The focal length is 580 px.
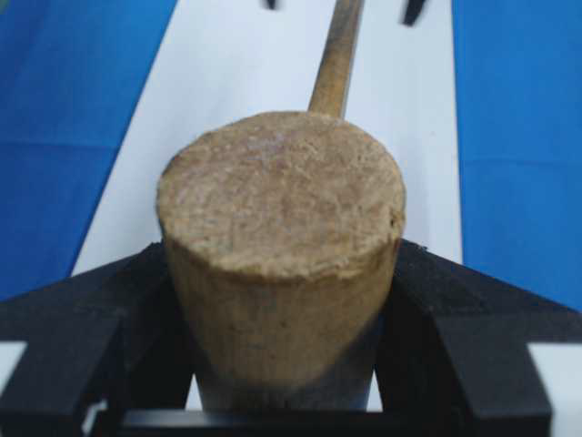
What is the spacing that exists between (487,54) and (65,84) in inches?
12.55

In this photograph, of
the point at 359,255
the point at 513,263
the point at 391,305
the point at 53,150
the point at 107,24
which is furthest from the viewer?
the point at 107,24

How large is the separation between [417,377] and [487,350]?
0.068 feet

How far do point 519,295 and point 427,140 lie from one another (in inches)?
11.38

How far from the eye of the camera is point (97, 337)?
90mm

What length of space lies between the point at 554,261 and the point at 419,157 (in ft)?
0.33

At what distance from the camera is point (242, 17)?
467 mm

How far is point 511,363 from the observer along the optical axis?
0.09m

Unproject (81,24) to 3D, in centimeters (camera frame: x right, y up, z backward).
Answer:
(-16.8, 16.0, -48.5)

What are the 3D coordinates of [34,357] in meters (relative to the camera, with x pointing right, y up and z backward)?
(-0.039, -0.022, -0.090)

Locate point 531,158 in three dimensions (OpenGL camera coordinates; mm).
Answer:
(160, 36, -369)

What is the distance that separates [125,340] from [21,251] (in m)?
0.29

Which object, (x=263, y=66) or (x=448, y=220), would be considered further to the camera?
(x=263, y=66)

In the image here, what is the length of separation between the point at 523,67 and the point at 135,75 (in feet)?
0.94

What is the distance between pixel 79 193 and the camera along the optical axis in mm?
379

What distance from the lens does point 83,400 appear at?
87 mm

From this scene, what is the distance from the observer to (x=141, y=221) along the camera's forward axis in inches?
14.00

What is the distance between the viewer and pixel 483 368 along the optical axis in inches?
3.42

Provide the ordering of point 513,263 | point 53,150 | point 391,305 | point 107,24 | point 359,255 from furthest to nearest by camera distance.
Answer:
point 107,24 > point 53,150 > point 513,263 > point 391,305 > point 359,255

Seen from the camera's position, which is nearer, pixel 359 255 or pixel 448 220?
pixel 359 255

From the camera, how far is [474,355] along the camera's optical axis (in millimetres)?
88

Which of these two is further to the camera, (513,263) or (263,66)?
(263,66)

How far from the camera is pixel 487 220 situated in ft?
1.13
